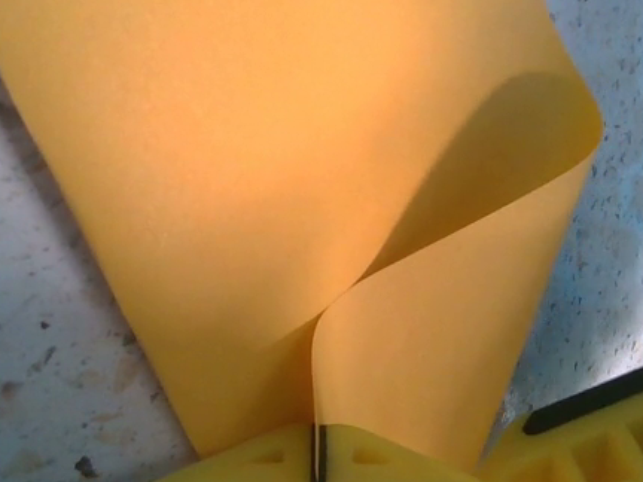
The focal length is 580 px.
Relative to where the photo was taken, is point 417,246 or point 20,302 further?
point 417,246

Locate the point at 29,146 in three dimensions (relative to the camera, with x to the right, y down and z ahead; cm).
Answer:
(-3.1, -1.0, 6.1)

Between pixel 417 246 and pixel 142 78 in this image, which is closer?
pixel 142 78

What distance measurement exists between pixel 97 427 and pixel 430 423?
65 mm

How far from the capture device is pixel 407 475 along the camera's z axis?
0.237ft

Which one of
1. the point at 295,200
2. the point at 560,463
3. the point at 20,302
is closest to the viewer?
the point at 20,302

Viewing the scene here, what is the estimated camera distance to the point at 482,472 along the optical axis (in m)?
0.11

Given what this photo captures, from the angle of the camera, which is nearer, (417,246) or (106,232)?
(106,232)

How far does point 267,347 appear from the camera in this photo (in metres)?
0.08

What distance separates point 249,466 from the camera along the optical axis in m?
0.07

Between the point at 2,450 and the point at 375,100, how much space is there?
0.226ft

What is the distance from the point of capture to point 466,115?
10.5cm

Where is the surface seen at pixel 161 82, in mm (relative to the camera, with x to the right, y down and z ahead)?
(-19, -19, 68)

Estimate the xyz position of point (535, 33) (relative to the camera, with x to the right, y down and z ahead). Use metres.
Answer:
(0.042, -0.041, 0.115)

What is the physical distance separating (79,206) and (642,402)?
10.2cm

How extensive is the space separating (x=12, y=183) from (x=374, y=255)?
2.17 inches

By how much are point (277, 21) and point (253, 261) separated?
0.106 feet

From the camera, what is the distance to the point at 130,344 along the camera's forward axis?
72 mm

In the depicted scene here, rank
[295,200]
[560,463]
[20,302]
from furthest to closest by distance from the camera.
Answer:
[560,463]
[295,200]
[20,302]

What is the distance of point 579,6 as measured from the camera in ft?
0.41

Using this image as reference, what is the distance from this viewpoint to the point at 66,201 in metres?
0.06

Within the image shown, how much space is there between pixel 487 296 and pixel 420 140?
0.04 metres

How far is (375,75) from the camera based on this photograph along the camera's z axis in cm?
9.0
